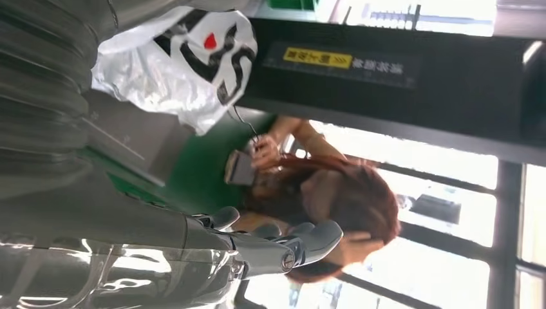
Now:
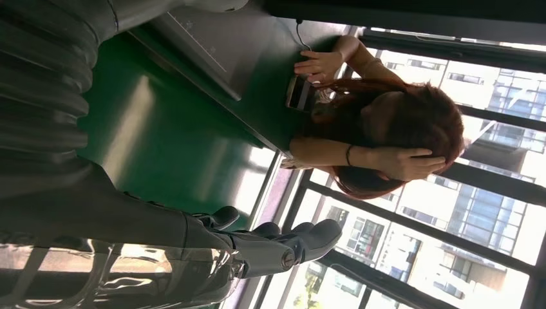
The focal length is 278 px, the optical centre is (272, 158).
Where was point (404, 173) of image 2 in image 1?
[343, 257]
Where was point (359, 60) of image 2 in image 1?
[303, 135]
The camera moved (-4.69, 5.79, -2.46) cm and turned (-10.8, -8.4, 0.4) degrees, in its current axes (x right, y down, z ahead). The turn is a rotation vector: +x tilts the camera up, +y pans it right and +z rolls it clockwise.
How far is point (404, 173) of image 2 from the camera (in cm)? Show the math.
In image 1: (343, 257)
Lens distortion: small
Without the rotation = (343, 257) rotated by (10.8, 8.4, -0.4) degrees = (384, 204)
Parallax in y = 204 - 173 = 31 px
Pixels from centre = 204 - 158 = 46 px
Depth = (focal length * move down - pixels from centre * move ahead) / parallax = (278 * 5.79 - 46 * (-2.46)) / 31 = (1609.62 - (-113.16)) / 31 = 1722.78 / 31 = 55.6 cm
